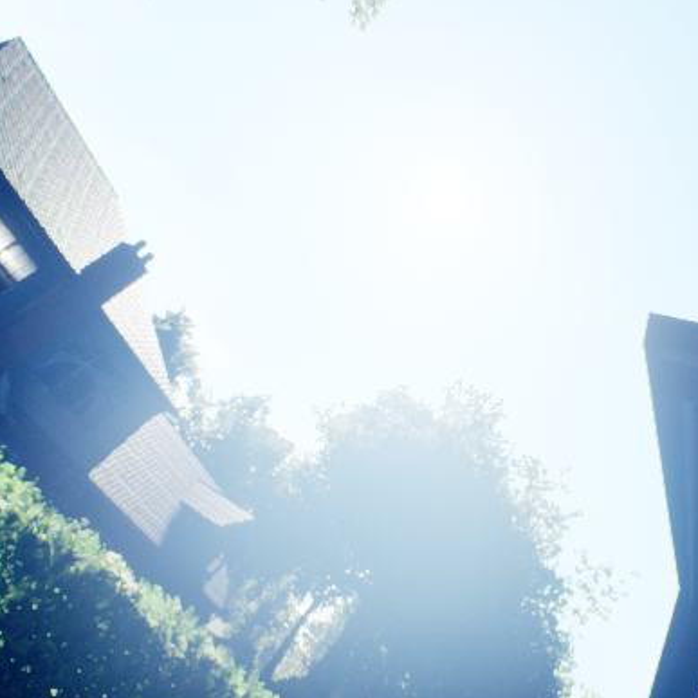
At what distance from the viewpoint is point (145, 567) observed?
73.3 ft

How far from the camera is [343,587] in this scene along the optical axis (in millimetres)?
57668

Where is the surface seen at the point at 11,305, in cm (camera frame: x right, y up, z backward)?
(-911, 113, -1684)

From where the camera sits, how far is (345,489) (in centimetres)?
5373

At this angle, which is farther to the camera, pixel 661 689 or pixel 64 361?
pixel 64 361

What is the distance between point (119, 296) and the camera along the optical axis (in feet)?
65.7

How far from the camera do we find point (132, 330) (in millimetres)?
19983

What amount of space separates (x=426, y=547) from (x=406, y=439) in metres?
9.16

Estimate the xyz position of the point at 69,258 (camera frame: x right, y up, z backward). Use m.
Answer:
(-7.87, 2.52, -17.46)

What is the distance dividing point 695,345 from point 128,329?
19570 millimetres

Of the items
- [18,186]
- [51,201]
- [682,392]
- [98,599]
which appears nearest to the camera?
[682,392]

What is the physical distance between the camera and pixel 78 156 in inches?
828

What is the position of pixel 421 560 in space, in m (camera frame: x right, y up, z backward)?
(6.50, -18.51, -49.29)

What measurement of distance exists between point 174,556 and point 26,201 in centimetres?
1393

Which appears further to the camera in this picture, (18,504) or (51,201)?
(51,201)

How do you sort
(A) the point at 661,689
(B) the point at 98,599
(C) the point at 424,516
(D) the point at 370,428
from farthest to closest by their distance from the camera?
(D) the point at 370,428 → (C) the point at 424,516 → (B) the point at 98,599 → (A) the point at 661,689

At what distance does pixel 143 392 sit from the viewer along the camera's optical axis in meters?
20.4

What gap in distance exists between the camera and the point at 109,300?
1815 cm

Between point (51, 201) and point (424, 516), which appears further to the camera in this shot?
point (424, 516)

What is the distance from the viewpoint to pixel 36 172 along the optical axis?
17507 mm

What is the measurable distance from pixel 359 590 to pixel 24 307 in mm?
45854

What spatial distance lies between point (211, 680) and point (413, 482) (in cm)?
3759

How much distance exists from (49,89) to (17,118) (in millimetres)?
3888
